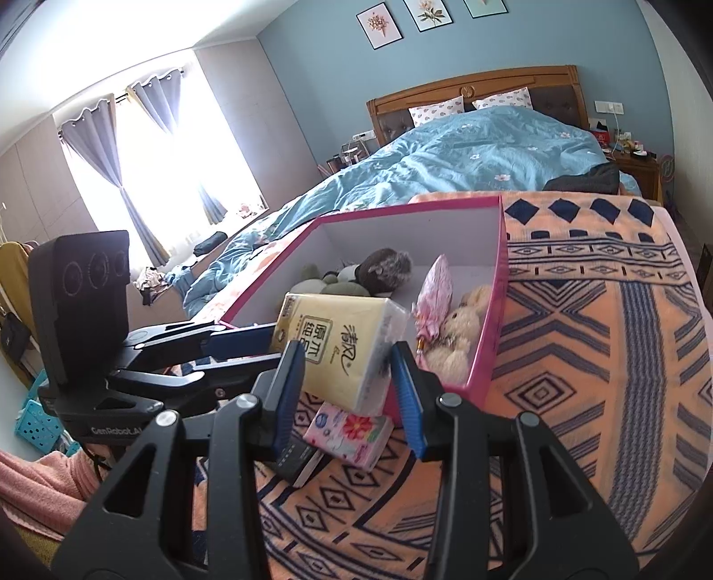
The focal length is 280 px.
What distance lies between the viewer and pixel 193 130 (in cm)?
203.7

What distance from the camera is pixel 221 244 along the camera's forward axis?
224.4cm

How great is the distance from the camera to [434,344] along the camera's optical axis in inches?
9.88

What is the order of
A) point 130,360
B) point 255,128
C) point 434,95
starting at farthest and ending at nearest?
point 255,128 → point 434,95 → point 130,360

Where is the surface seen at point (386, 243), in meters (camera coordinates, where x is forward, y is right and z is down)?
(0.412, 0.062, -0.056)

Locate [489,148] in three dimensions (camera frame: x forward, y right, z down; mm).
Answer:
(1058, 682, -625)

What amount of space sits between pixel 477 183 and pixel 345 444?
88.9 centimetres

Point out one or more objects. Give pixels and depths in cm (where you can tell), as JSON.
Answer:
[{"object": "pink folded umbrella", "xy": [437, 286], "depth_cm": 27.5}, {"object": "floral tissue pack", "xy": [352, 433], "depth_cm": 22.0}, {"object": "beige bear", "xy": [459, 330], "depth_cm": 23.5}, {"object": "yellow tissue pack", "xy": [339, 344], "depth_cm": 12.3}, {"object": "orange patterned blanket", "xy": [579, 357]}, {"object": "pink box", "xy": [499, 286]}]

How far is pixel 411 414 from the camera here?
0.080 m

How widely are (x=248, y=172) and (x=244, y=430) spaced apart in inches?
108.06

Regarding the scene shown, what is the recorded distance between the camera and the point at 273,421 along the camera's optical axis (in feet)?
0.237

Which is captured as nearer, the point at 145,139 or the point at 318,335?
the point at 318,335

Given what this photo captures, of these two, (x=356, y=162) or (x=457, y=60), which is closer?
(x=457, y=60)

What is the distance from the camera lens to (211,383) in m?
0.110

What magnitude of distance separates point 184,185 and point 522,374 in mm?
2735

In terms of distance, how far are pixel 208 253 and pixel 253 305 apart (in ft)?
6.983

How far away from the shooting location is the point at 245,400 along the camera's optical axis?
7.7 cm

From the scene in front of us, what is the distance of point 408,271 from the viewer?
33.9 centimetres
